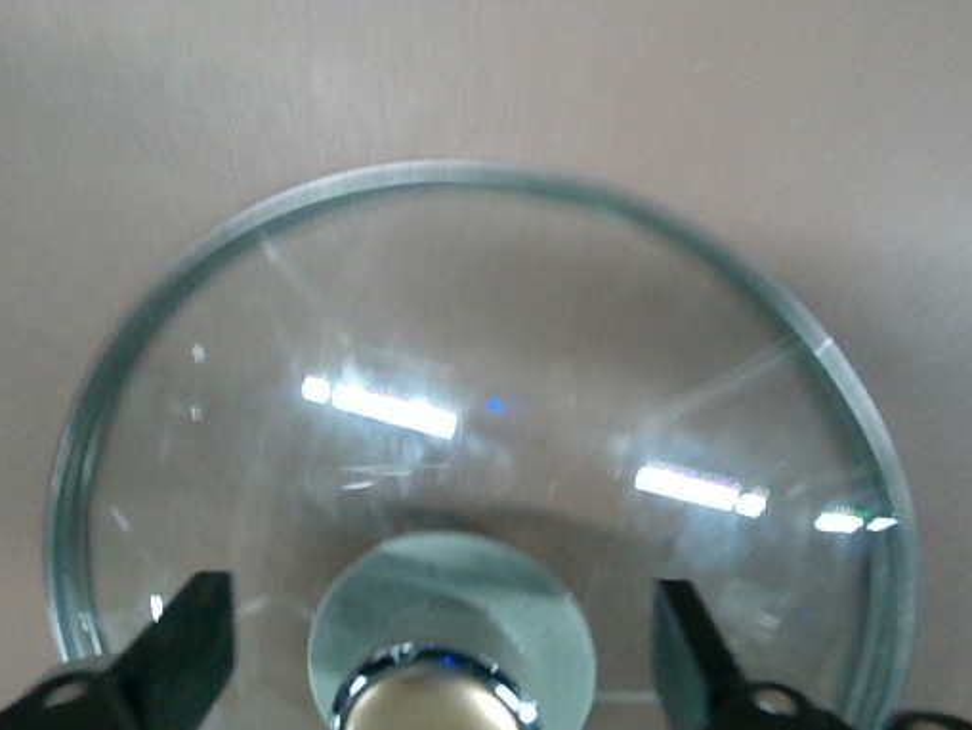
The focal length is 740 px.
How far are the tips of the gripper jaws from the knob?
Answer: Something like 0.021m.
